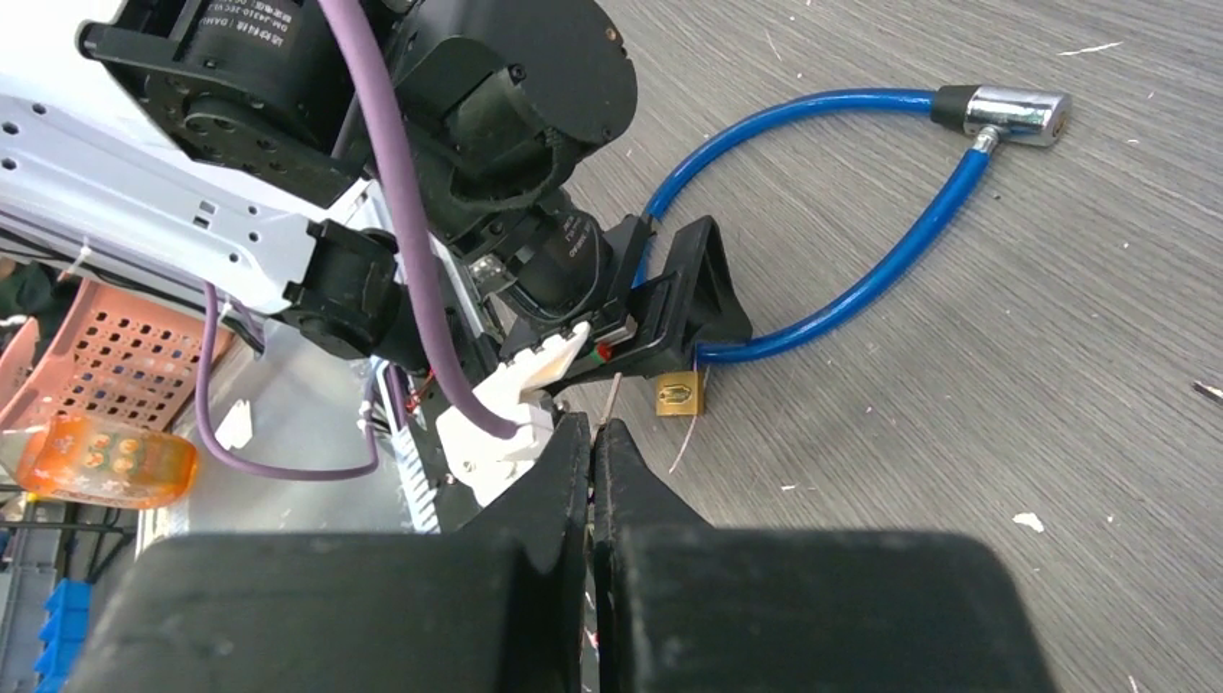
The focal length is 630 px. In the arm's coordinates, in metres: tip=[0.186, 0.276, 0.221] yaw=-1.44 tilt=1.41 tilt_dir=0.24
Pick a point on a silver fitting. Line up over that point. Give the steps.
Silver fitting: pixel (1030, 114)
Where the gripper would land: (841, 560)
Offset right in the picture: about 0.136 m
Offset up in the picture: about 0.187 m
Picture right, in the arm's axes = (cos(yaw), sin(yaw)) = (cos(-1.44), sin(-1.44)) = (0.130, -0.991)
Picture up, in the arm's axes = (-sin(yaw), cos(yaw)) = (0.991, 0.130)
Move = offset right * picture right + offset up * picture up = 0.136 * (0.130, -0.991) + 0.187 * (0.991, 0.130) = (0.203, -0.110) m
Target = tip + move = (0.186, 0.276) + (0.203, -0.110) = (0.389, 0.166) m
Length of the move = sqrt(0.203^2 + (-0.110)^2) = 0.231 m
Lined up to begin with (within 0.02 m)? 0.231 >= 0.02, so no
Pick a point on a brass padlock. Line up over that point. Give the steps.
Brass padlock: pixel (690, 404)
Where the gripper would land: (841, 560)
Offset right in the picture: about -0.067 m
Offset up in the picture: about 0.095 m
Picture right, in the arm's axes = (cos(yaw), sin(yaw)) = (cos(-1.44), sin(-1.44)) = (0.130, -0.991)
Picture up, in the arm's axes = (-sin(yaw), cos(yaw)) = (0.991, 0.130)
Move = offset right * picture right + offset up * picture up = -0.067 * (0.130, -0.991) + 0.095 * (0.991, 0.130) = (0.085, 0.079) m
Target = tip + move = (0.186, 0.276) + (0.085, 0.079) = (0.271, 0.355) m
Length of the move = sqrt(0.085^2 + 0.079^2) = 0.116 m
Lined up to begin with (within 0.02 m)? 0.116 >= 0.02, so no
